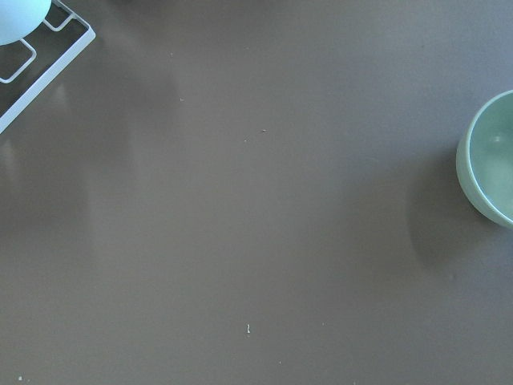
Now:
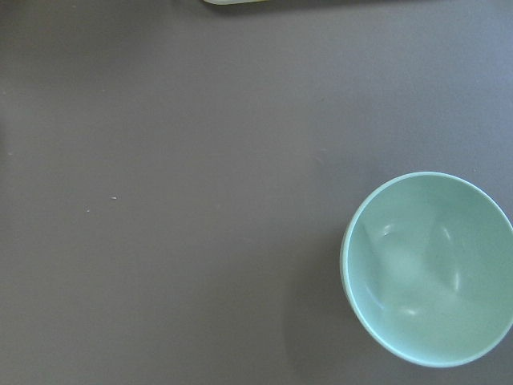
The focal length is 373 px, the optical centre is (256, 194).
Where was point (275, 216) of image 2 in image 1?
[393, 139]
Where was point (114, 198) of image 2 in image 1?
[264, 130]
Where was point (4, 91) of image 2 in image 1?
[172, 54]
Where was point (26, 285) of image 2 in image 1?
[204, 198]
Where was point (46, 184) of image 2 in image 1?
[212, 121]
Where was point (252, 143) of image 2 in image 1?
[368, 82]
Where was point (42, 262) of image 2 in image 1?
[215, 181]
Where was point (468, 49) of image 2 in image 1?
out of view
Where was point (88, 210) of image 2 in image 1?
[246, 140]
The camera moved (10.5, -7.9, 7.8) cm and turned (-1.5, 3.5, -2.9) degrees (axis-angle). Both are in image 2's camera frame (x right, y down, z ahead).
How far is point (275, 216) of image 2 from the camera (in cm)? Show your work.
In image 1: (393, 139)
Lens distortion: small
Without the rotation = (393, 139) rotated by (1.5, -3.5, 2.9) degrees = (371, 137)
Disparity in x = 371 - 275 = 96 px
Pixels from centre = 371 - 256 = 115 px
Depth = (focal length * move right - pixels from centre * move ahead) / disparity = (373 * 10.5 - 115 * 7.8) / 96 = (3916.5 - 897) / 96 = 3019.5 / 96 = 31.5 cm
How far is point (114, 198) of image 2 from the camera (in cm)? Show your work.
In image 1: (264, 130)
Lens distortion: small
Without the rotation = (264, 130) rotated by (1.5, -3.5, 2.9) degrees = (245, 120)
Disparity in x = 245 - 114 = 131 px
Pixels from centre = 245 - 256 = -11 px
Depth = (focal length * move right - pixels from centre * move ahead) / disparity = (373 * 10.5 - (-11) * 7.8) / 131 = (3916.5 - (-85.8)) / 131 = 4002.3 / 131 = 30.6 cm
